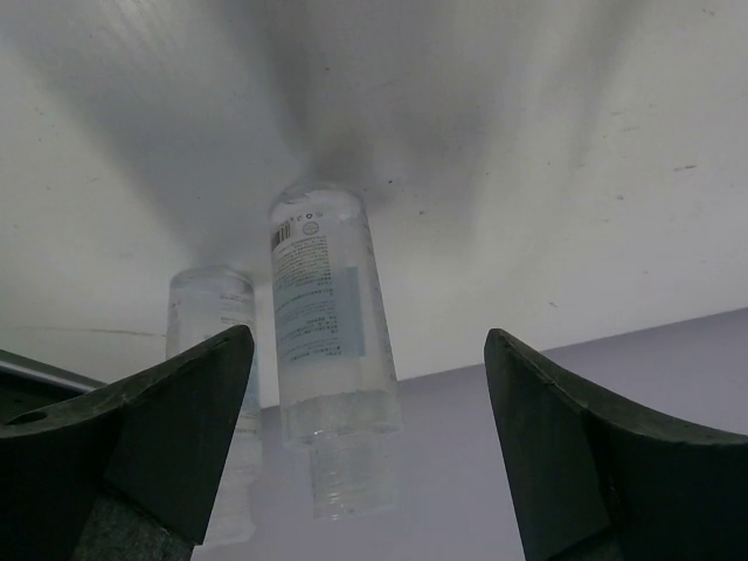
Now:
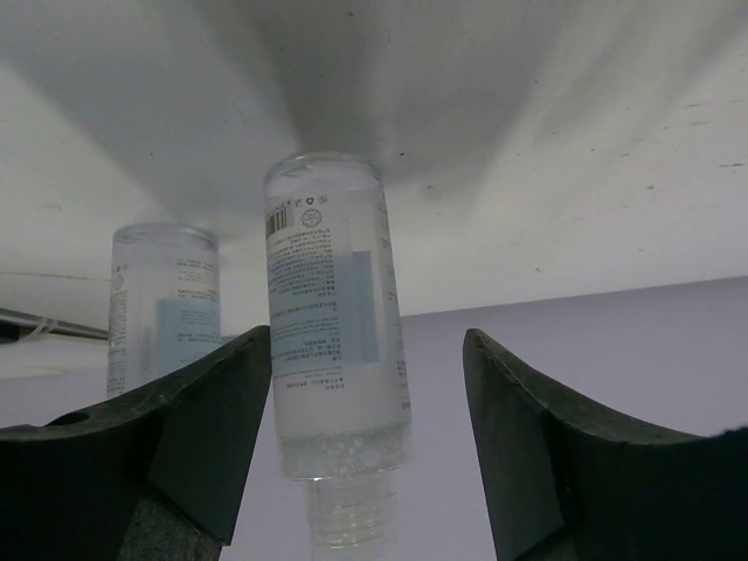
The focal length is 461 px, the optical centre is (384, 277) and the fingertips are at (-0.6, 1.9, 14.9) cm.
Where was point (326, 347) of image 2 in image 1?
[325, 323]
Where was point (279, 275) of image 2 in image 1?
[284, 274]
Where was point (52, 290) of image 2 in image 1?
[119, 348]
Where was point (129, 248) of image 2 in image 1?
[182, 290]
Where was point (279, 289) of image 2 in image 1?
[284, 285]
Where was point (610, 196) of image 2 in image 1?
[586, 210]
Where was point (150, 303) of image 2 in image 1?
[198, 329]
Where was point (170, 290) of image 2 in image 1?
[214, 318]
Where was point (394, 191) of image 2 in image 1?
[390, 219]
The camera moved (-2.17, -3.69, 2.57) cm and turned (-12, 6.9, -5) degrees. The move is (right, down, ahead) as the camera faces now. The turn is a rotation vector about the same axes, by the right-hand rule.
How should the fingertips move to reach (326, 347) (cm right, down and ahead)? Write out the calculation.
Match in image 1: (325, 323)
Lens distortion: small
With the camera's turn undone = (325, 323) rotated by (12, -6.9, 5) degrees = (267, 218)
Disparity in y = 218 - 347 = -129 px
Pixels from centre = 218 - 277 = -59 px
Depth = (focal length × move down - pixels from centre × move ahead) / disparity = (461 × (-3.69) - (-59) × 2.57) / (-129) = (-1701.09 - (-151.63)) / (-129) = -1549.46 / (-129) = 12.0 cm
Right of the camera = (x - centre x) × depth / focal length = (326 - 384) × 12.0 / 461 = -1.5 cm
Down from the camera = (y - centre y) × depth / focal length = (347 - 277) × 12.0 / 461 = 1.8 cm
From the fingertips = (right, down, depth) - fingertips = (-1.5, 1.8, 12.0) - (-0.6, 1.9, 14.9) = (-0.9, -0.1, -2.9) cm
Between the fingers? no
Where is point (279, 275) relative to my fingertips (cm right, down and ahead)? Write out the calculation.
Match in image 1: (284, 274)
Lens distortion: small
With the camera's turn undone = (284, 274) rotated by (12, -6.9, 5) degrees = (225, 162)
Disparity in y = 162 - 275 = -113 px
Pixels from centre = 162 - 277 = -115 px
Depth = (focal length × move down - pixels from centre × move ahead) / disparity = (461 × (-3.69) - (-115) × 2.57) / (-113) = (-1701.09 - (-295.55)) / (-113) = -1405.54 / (-113) = 12.4 cm
Right of the camera = (x - centre x) × depth / focal length = (279 - 384) × 12.4 / 461 = -2.8 cm
Down from the camera = (y - centre y) × depth / focal length = (275 - 277) × 12.4 / 461 = -0.1 cm
From the fingertips = (right, down, depth) - fingertips = (-2.8, -0.1, 12.4) - (-0.6, 1.9, 14.9) = (-2.2, -2.0, -2.5) cm
Between the fingers? no
